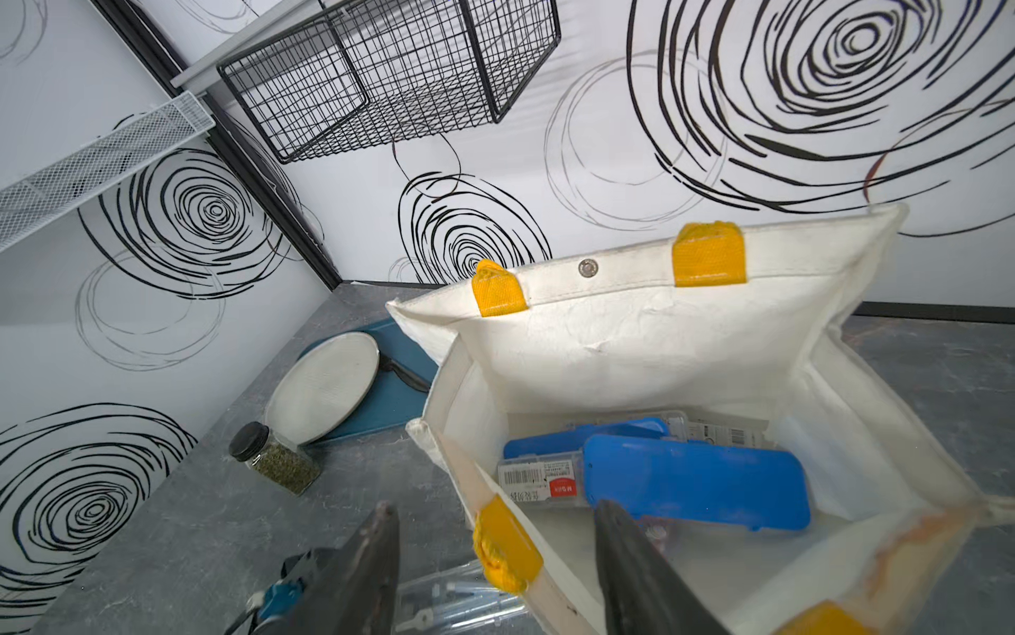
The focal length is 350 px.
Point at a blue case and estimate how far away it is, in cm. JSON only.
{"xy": [667, 479], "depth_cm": 25.9}
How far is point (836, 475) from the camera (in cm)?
21.6
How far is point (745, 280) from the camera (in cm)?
21.7
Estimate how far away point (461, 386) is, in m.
0.250
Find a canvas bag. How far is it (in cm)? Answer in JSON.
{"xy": [699, 323], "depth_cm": 24.2}
